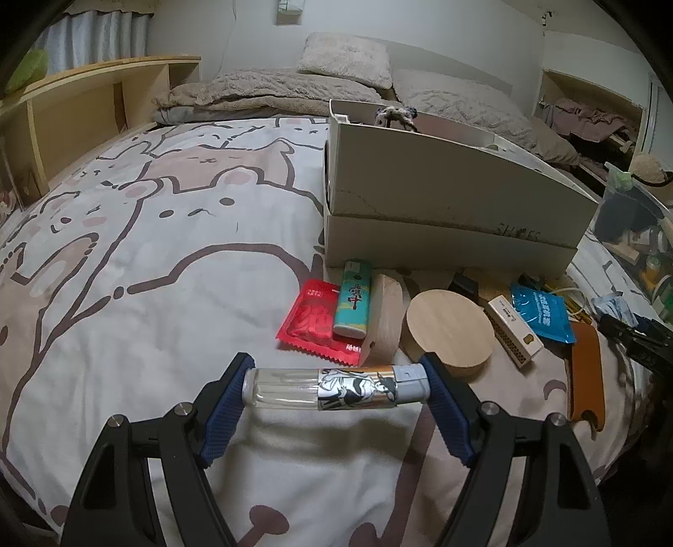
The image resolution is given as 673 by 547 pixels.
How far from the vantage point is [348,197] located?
0.18 m

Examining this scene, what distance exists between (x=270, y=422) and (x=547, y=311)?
22.7cm

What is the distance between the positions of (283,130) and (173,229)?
486 millimetres

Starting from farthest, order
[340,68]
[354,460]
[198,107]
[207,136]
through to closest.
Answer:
1. [340,68]
2. [198,107]
3. [207,136]
4. [354,460]

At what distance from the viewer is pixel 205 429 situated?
6.5 cm

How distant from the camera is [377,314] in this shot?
155mm

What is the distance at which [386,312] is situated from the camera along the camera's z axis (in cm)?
15.2

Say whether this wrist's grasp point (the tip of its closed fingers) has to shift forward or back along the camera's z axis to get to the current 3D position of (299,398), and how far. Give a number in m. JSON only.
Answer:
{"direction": "back", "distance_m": 0.032}

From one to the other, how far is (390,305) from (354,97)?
34.66 inches

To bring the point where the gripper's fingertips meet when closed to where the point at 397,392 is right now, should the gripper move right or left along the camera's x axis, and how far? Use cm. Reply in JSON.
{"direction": "right", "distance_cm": 2.6}

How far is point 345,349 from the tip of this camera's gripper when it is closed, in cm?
2.6

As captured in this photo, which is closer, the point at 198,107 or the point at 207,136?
the point at 207,136

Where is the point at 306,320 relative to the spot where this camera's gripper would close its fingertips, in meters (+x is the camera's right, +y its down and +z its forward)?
(-0.018, -0.014, 0.038)

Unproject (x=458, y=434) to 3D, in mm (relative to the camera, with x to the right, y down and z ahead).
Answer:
(40, 47, 67)

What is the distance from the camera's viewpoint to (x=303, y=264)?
21.7cm

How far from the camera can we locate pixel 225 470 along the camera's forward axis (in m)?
0.09

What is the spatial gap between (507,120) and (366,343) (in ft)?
4.00

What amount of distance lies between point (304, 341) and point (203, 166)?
0.40m

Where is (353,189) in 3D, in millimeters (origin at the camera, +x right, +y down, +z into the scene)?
(14, -70, 173)

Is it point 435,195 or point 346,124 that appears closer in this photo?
point 346,124

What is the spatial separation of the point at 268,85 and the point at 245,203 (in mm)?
702

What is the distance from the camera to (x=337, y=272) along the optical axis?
0.21 metres

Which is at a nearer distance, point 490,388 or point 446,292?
point 490,388

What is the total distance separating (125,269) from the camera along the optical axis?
0.18 meters

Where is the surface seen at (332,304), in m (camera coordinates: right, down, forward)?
(-0.001, 0.011, 0.180)

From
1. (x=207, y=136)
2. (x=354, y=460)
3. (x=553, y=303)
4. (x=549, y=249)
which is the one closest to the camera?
(x=354, y=460)

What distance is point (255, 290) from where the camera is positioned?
0.614 feet
